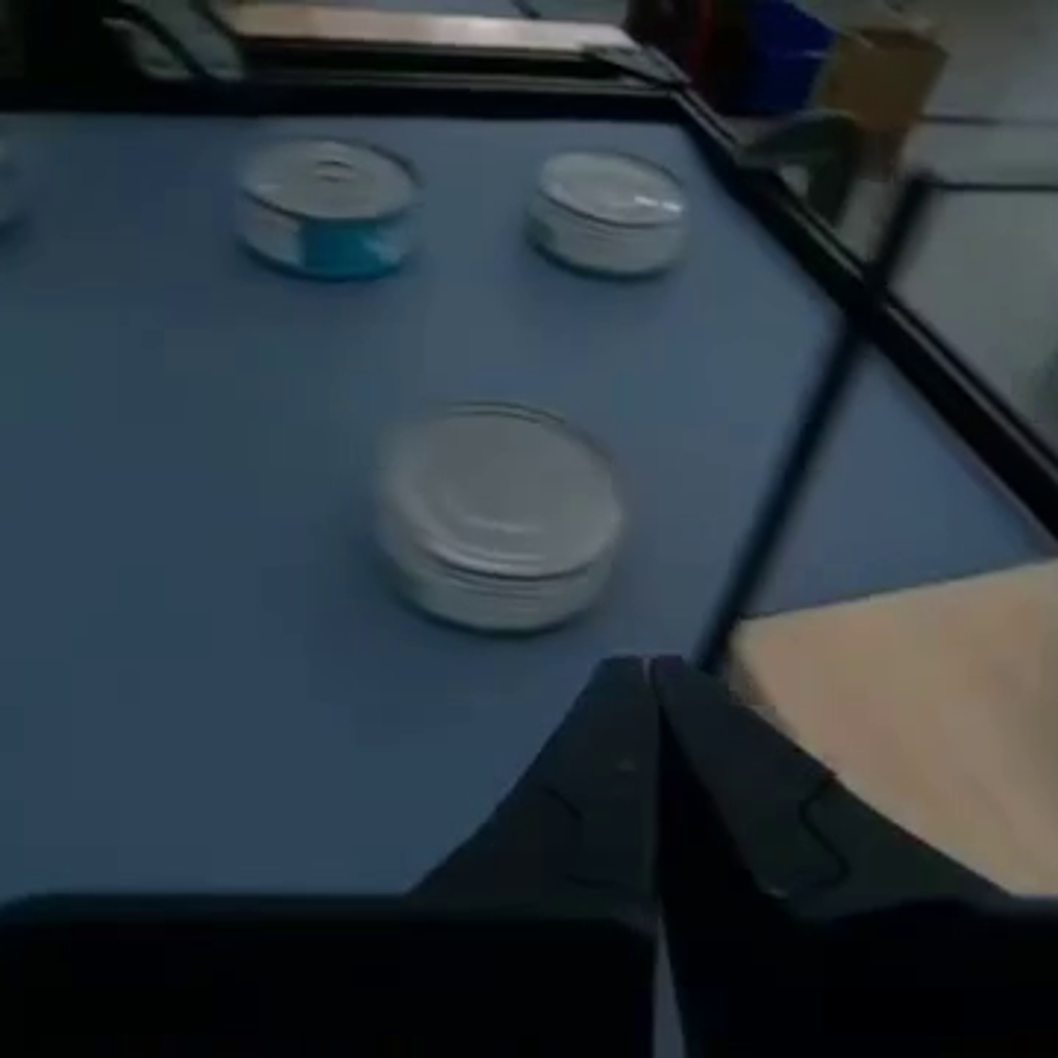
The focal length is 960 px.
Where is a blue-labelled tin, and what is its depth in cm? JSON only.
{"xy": [327, 192], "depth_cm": 43.9}
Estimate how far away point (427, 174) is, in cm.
53.8
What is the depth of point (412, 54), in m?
0.62
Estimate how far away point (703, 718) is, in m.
0.09
